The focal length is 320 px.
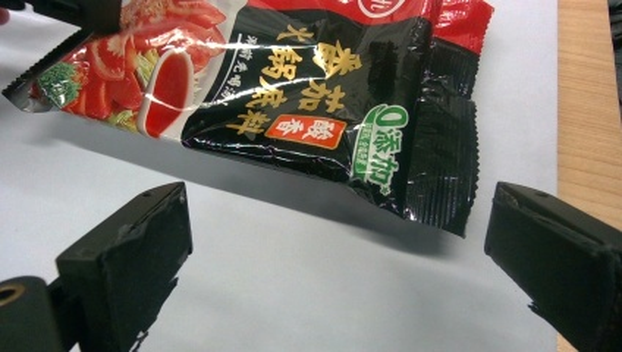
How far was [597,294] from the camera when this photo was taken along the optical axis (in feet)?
0.197

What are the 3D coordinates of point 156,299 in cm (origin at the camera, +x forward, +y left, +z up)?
(7.2, 3.5, -2.8)

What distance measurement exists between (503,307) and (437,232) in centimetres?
3.6

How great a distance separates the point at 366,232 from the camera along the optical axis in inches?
5.56

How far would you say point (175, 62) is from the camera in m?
0.164

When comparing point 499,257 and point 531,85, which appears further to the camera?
point 531,85

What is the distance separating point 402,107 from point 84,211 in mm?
165

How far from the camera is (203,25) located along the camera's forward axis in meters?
0.170

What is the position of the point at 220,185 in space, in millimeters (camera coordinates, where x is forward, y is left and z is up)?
(162, 46, -5)

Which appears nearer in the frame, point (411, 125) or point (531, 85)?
point (411, 125)

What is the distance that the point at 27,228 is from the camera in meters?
0.163

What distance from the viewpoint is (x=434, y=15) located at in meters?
0.155

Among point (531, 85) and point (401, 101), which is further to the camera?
point (531, 85)

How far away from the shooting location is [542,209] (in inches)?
2.90

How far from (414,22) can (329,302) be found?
0.132m

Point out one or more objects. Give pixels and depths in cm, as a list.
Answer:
- packet (308, 94): 15.2 cm

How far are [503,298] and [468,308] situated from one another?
0.015m

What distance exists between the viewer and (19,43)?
24.8 centimetres
